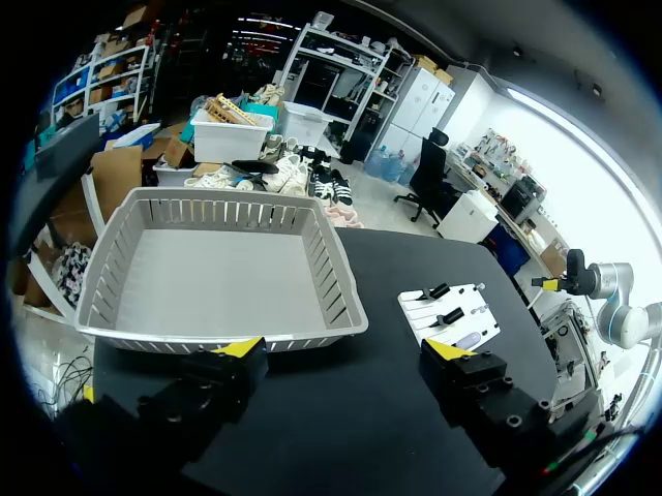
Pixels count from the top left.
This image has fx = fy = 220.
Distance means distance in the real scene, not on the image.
* **line length the point at [435, 229] to the point at [178, 307]:** 108.8 in.
* **the point at [172, 204] depth from viewpoint:** 10.2 in.
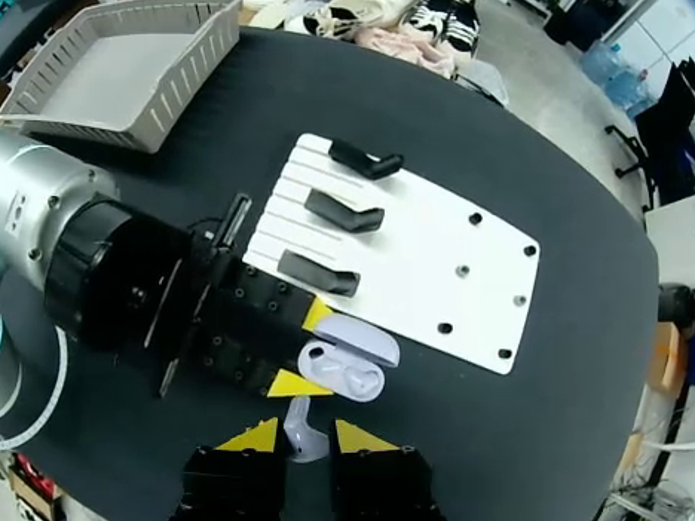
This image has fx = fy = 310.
* **line length the point at [474, 349] to the point at [83, 204]:** 13.7 in.
* **the point at [294, 54] depth from viewpoint:** 13.7 in.
